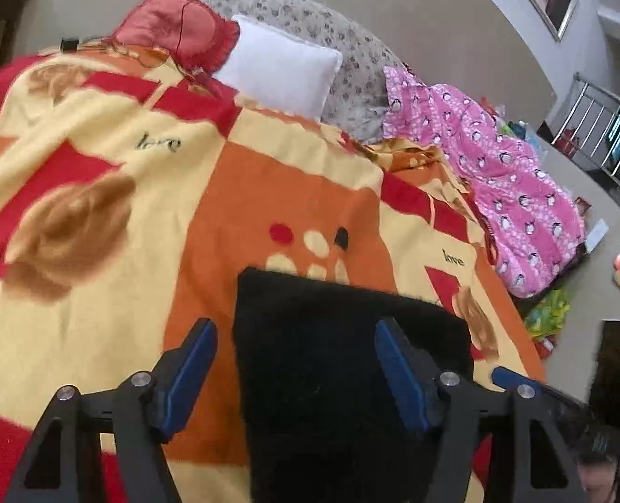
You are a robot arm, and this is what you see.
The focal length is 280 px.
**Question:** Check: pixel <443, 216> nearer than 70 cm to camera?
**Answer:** Yep.

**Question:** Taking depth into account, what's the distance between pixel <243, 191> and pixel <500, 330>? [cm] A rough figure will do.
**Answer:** Approximately 44 cm.

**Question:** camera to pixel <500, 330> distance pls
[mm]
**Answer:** Roughly 378 mm from the viewpoint.

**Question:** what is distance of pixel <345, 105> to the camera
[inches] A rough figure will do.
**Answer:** Around 38 in.

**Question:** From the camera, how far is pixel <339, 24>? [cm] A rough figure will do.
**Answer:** About 81 cm from the camera.

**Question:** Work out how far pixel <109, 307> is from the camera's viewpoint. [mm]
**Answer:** Close to 139 mm.

